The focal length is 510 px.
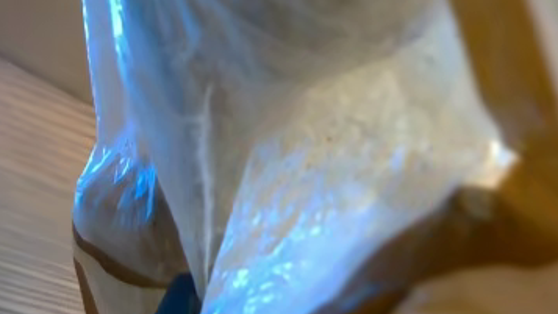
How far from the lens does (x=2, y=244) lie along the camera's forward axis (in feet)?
0.972

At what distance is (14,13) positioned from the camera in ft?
1.057

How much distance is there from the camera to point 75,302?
1.034 feet

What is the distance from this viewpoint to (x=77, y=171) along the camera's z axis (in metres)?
0.347

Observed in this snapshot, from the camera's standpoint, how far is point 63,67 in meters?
0.363

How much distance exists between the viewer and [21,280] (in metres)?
0.297

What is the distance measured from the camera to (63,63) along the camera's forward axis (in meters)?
0.361

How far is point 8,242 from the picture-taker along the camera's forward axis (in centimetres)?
30.0

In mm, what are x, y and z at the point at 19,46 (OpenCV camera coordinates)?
(-188, -80, 346)

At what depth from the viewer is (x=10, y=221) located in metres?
0.305
